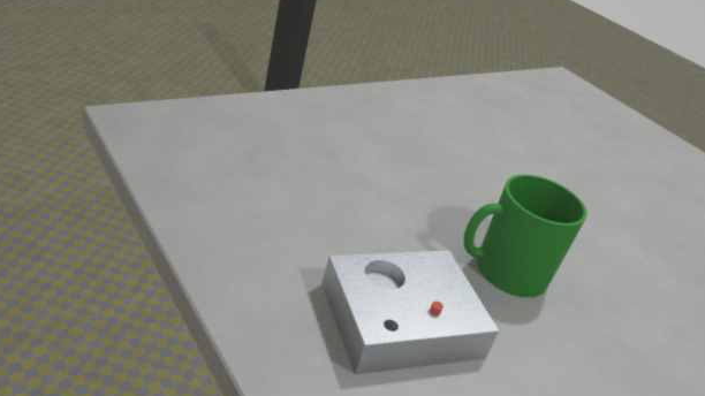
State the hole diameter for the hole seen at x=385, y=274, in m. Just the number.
0.035
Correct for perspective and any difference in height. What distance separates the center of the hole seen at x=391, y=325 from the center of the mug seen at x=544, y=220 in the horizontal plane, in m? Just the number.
0.194
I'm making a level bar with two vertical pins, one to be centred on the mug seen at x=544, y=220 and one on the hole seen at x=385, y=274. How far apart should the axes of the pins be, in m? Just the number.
0.162
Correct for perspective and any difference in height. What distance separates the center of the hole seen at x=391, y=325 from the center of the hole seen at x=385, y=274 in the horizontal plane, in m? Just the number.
0.057
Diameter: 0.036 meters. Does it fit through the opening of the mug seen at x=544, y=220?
yes
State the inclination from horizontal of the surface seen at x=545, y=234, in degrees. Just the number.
89
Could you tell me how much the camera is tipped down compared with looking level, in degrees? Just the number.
34
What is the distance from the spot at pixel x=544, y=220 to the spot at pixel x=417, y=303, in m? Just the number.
0.138
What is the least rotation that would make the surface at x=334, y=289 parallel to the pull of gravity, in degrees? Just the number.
0
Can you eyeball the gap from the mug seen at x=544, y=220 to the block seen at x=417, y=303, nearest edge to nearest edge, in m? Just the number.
0.022
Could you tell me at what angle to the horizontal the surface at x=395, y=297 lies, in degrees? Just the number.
0
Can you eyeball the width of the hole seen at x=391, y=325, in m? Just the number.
0.012
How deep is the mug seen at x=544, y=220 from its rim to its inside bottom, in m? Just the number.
0.086
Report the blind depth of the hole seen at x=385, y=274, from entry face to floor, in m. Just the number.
0.012
